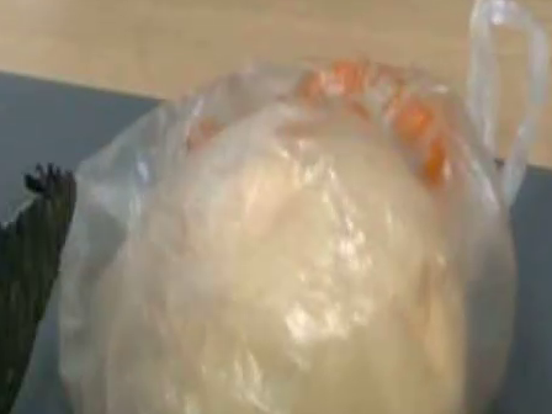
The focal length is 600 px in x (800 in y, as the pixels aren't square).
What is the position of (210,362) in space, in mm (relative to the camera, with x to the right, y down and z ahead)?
(-12, 21, 106)

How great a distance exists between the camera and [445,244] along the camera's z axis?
4.81 inches

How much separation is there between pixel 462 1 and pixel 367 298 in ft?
0.79

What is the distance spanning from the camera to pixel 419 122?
137mm

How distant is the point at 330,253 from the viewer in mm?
112

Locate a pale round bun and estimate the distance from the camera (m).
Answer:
[272, 341], 0.106 m

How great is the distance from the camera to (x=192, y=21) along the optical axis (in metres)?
0.32

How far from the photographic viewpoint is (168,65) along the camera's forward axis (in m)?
0.28

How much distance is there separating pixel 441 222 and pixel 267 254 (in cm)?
3.9

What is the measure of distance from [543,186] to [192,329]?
0.14 meters

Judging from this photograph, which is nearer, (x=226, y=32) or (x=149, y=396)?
(x=149, y=396)

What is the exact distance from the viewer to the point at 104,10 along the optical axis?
337mm

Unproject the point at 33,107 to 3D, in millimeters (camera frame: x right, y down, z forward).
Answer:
(-104, -32, 256)

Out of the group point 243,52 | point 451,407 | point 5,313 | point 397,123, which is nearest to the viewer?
point 5,313

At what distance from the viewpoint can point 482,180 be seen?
135 mm

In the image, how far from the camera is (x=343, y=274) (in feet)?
0.36

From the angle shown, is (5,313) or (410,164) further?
(410,164)

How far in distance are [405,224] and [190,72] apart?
0.578ft
